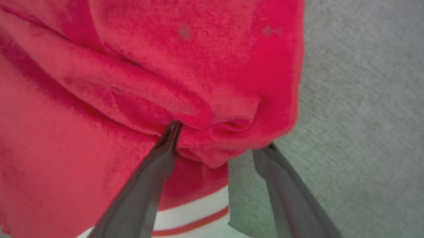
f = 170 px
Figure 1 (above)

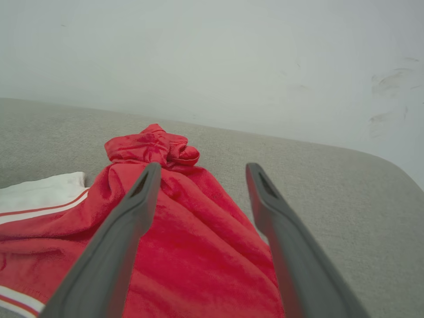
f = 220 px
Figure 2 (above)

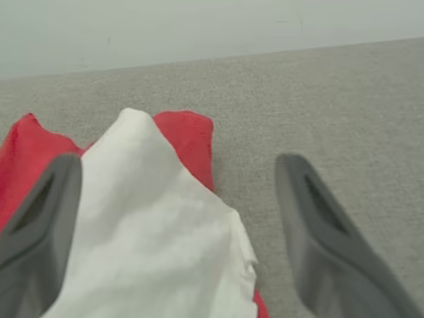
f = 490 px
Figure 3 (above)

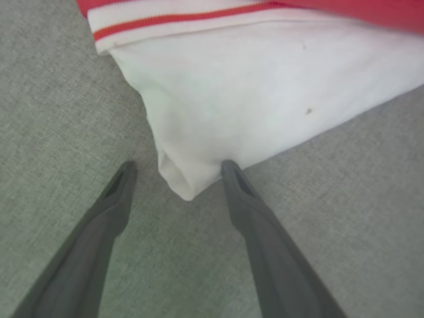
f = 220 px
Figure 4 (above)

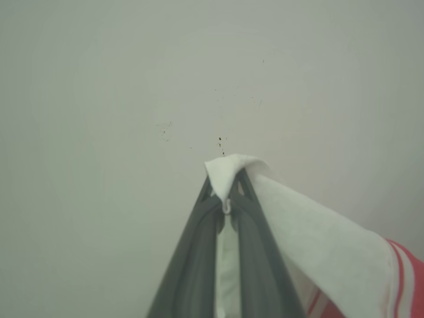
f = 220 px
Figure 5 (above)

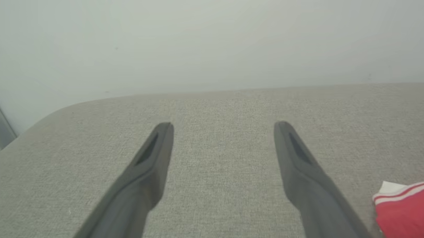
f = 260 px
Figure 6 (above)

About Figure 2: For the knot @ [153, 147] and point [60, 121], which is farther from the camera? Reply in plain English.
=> That would be point [60, 121].
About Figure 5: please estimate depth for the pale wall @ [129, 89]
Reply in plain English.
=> 37.5 cm or so.
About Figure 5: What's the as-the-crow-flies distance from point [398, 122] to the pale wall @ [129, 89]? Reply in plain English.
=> ~59.5 cm
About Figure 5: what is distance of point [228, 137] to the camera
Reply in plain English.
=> I'd say 39.4 cm.
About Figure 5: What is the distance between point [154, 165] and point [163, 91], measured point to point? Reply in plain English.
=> I'd say 12.7 cm.
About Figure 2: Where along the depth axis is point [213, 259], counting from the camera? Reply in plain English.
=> 20.8 cm from the camera.
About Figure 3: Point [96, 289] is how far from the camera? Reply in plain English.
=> Looks like 15.3 cm.
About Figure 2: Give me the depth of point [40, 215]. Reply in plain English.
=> It's 20.8 cm away.
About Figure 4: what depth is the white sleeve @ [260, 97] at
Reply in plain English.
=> Estimated at 9.9 cm.
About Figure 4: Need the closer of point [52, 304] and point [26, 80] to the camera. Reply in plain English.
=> The closer one is point [52, 304].
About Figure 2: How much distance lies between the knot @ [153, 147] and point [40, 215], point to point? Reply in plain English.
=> Estimated: 14.0 cm.
